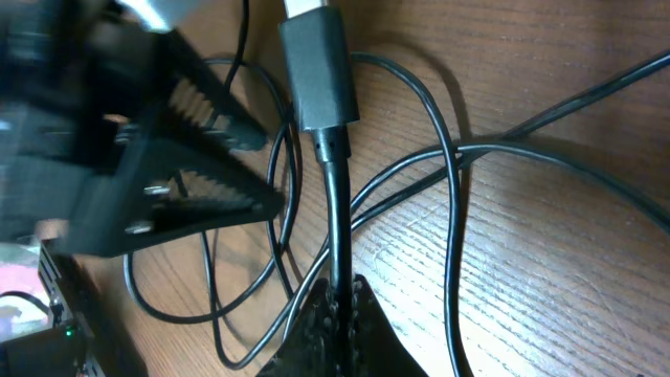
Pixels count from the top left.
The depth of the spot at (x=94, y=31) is 12.8 cm.
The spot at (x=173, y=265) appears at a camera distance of 30.1 cm.
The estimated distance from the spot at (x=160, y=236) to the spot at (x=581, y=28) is 18.0 cm.
